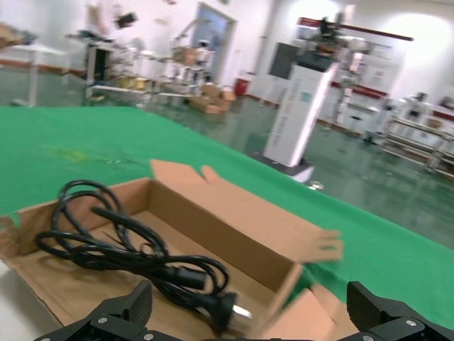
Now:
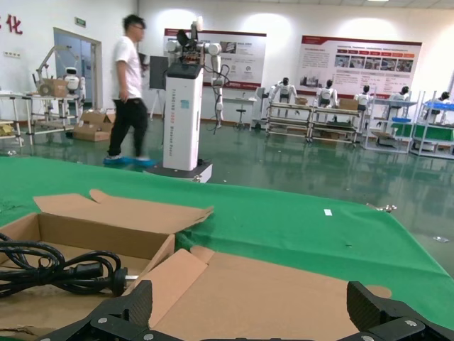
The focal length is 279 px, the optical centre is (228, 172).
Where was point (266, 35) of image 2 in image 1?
[413, 39]
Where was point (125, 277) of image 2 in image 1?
[234, 307]
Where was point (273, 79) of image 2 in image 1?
[404, 92]
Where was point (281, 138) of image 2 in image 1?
[394, 159]
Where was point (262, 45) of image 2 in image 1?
[402, 50]
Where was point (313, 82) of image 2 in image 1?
out of view
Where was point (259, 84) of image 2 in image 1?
[386, 94]
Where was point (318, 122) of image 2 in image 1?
[449, 153]
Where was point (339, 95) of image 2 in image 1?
out of view
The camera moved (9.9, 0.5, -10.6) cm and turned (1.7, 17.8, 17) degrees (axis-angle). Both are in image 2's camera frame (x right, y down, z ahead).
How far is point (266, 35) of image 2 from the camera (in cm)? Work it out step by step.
Same point in image 1: (413, 39)
Lens distortion: small
Corrected for the turn = (413, 39) rotated by (-1.7, -17.8, -17) degrees = (269, 33)
Disparity in x = 269 - 266 = 3 px, too small to triangulate
Depth: about 601.4 cm
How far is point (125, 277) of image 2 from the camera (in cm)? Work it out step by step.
Same point in image 1: (234, 307)
Lens distortion: small
Corrected for the turn = (234, 307) rotated by (-1.7, -17.8, -17) degrees = (189, 325)
Disparity in x = 189 - 125 = 64 px
Pixels from centre = 189 - 228 = -39 px
Depth = (focal length * move right - pixels from centre * move ahead) / disparity = (279 * 9.9 - (-39) * (-10.6)) / 64 = (2762.1 - 413.4) / 64 = 2348.7 / 64 = 36.7 cm
